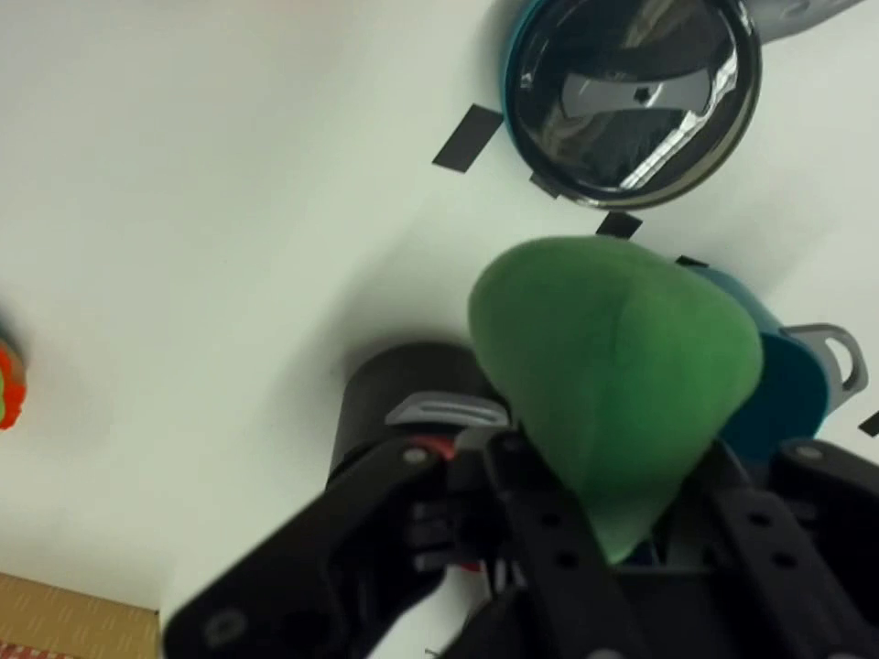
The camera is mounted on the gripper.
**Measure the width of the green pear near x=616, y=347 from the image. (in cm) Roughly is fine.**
5 centimeters.

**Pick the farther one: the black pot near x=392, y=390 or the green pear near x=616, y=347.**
The black pot.

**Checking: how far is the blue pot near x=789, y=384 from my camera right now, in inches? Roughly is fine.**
14 inches.

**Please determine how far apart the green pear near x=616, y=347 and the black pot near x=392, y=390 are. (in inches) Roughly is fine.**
9 inches.

